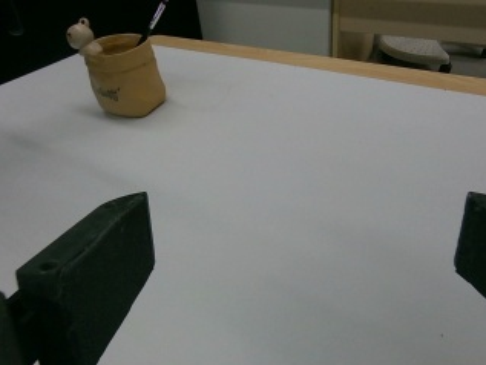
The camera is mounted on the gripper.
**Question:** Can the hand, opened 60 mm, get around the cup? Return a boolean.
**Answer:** false

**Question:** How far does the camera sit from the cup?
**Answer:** approximately 374 mm

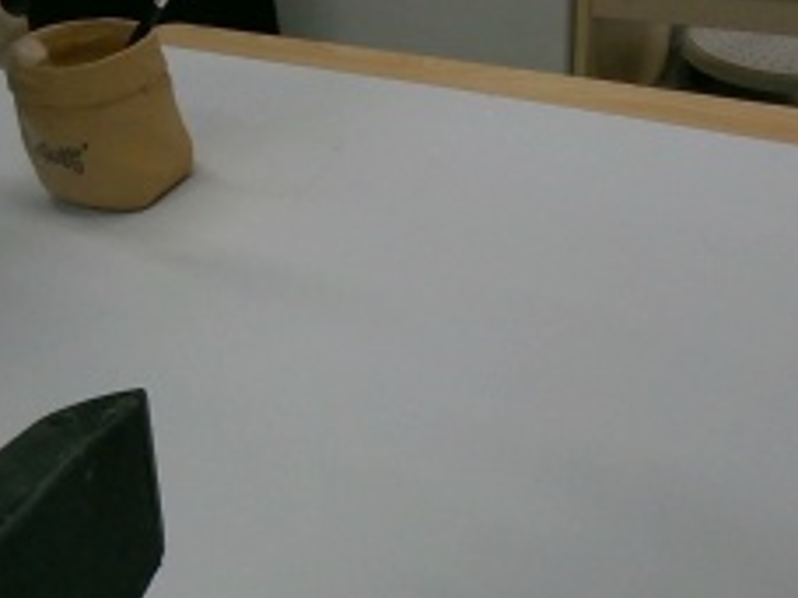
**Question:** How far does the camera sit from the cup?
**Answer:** approximately 369 mm

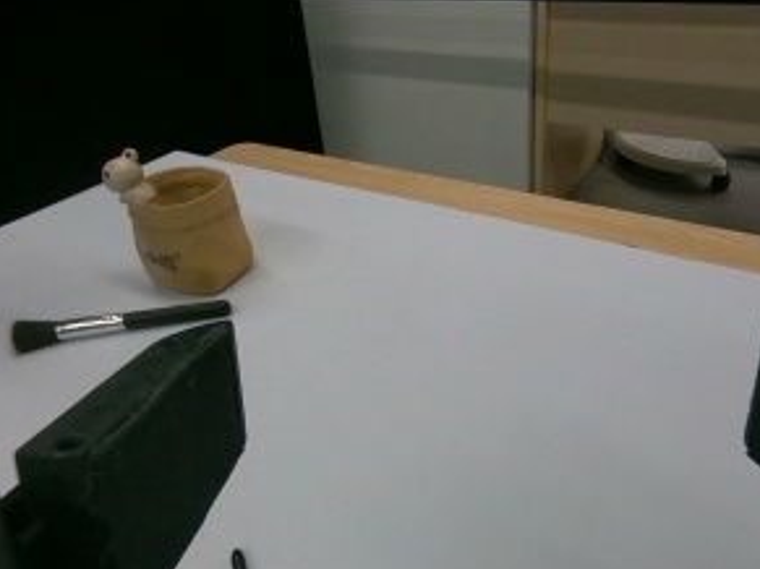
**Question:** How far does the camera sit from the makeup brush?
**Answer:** approximately 387 mm

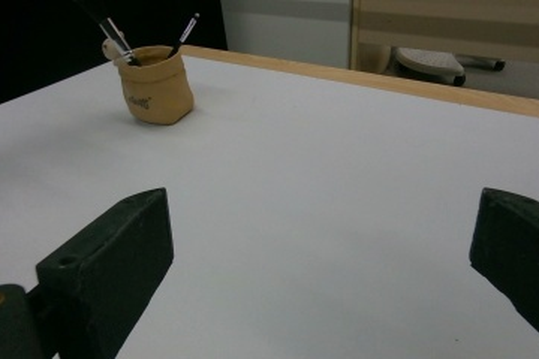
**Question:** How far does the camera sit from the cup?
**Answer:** approximately 379 mm

